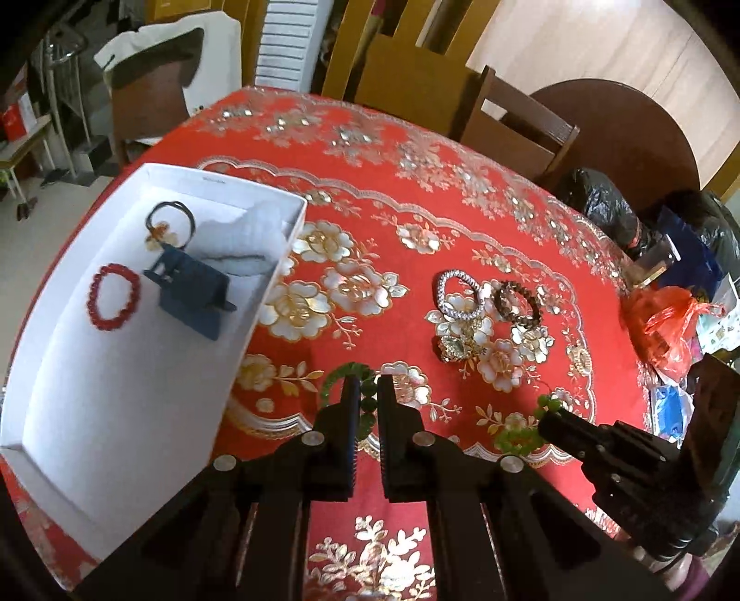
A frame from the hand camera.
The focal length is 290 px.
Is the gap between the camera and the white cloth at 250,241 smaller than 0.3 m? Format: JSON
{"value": true}
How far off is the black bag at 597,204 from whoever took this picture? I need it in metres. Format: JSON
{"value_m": 0.605}
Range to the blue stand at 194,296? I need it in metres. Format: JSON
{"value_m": 0.154}
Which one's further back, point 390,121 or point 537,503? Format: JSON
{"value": "point 390,121"}
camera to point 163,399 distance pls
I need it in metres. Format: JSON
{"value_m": 0.156}
